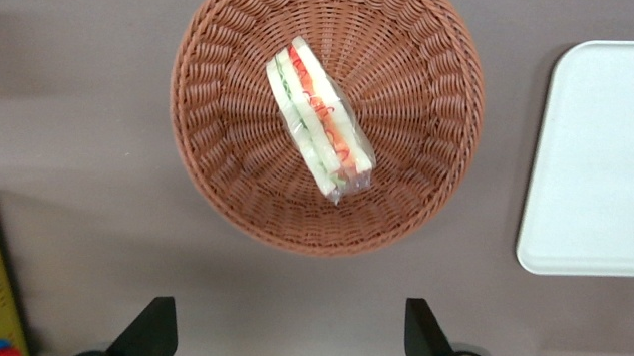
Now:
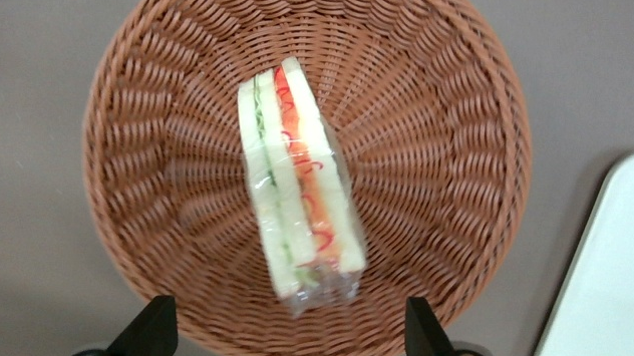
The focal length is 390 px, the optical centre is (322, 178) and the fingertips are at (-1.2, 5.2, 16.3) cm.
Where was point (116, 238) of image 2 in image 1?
[209, 188]
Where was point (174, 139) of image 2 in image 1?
[228, 113]
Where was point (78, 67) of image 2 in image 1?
[151, 77]
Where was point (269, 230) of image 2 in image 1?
[309, 156]
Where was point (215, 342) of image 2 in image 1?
[290, 244]
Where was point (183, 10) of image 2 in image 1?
[217, 22]
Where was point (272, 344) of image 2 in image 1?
[328, 239]
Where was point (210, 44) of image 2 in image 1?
[238, 39]
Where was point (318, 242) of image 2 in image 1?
[341, 157]
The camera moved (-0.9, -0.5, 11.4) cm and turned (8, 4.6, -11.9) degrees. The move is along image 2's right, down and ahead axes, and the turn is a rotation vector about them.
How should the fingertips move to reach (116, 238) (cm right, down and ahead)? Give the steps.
Match in image 1: (209, 188)
Lens distortion: small
Without the rotation = (209, 188) rotated by (-8, -4.6, 11.9) degrees = (168, 216)
Shift in x = 168 - 116 = 52 px
Pixels from centre = 168 - 322 = -154 px
Depth = (focal length * move right - pixels from centre * move ahead) / shift = (390 * (-0.9) - (-154) * 11.4) / 52 = (-351 - (-1755.6)) / 52 = 1404.6 / 52 = 27.0 cm
Right of the camera = (x - centre x) * depth / focal length = (116 - 322) * 27.0 / 390 = -14.3 cm
Down from the camera = (y - centre y) * depth / focal length = (238 - 178) * 27.0 / 390 = 4.2 cm
From the fingertips = (right, down, depth) - fingertips = (-14.3, 4.2, 27.0) - (-1.2, 5.2, 16.3) = (-13.1, -1.0, 10.7) cm
Would closing now pinch that exact spot? no
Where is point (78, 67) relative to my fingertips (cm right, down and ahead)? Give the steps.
Match in image 1: (151, 77)
Lens distortion: small
Without the rotation = (151, 77) rotated by (-8, -4.6, 11.9) degrees = (138, 94)
Shift in x = 138 - 78 = 60 px
Pixels from centre = 138 - 322 = -184 px
Depth = (focal length * move right - pixels from centre * move ahead) / shift = (390 * (-0.9) - (-184) * 11.4) / 60 = (-351 - (-2097.6)) / 60 = 1746.6 / 60 = 29.1 cm
Right of the camera ≈ -18.3 cm
Down from the camera ≈ -8.4 cm
From the fingertips = (right, down, depth) - fingertips = (-18.3, -8.4, 29.1) - (-1.2, 5.2, 16.3) = (-17.1, -13.6, 12.8) cm
Would closing now pinch that exact spot? no
